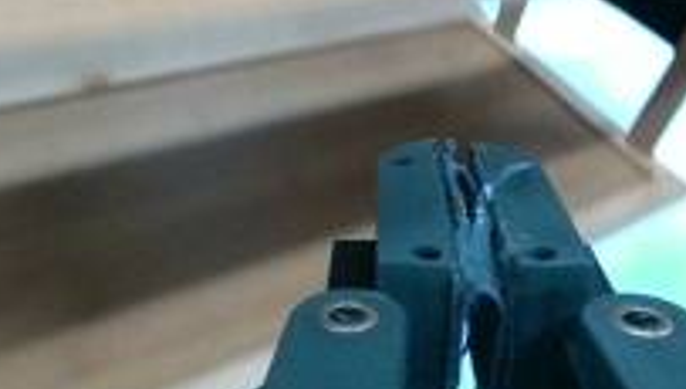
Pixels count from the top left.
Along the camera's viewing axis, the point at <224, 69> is 17 in out.
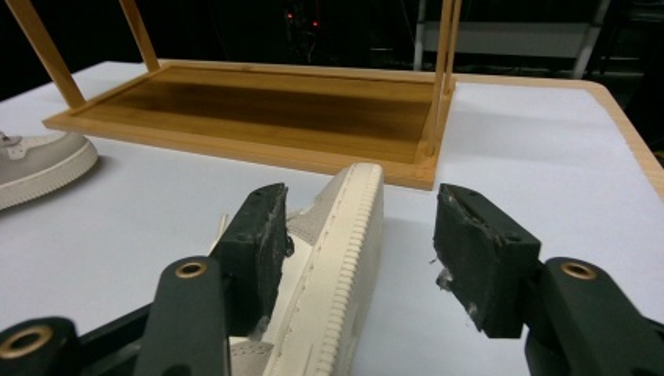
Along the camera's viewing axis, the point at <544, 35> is 60 in out.
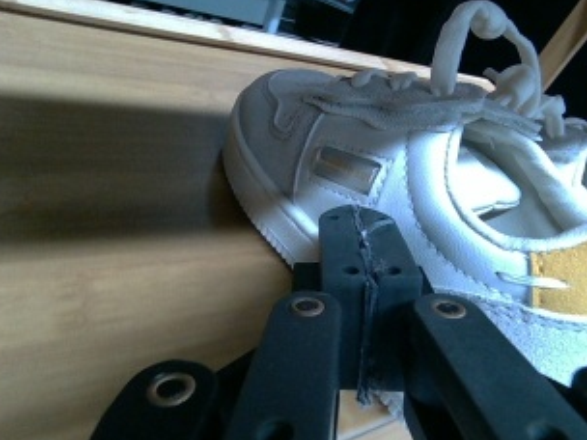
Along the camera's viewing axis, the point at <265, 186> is 5 in out.
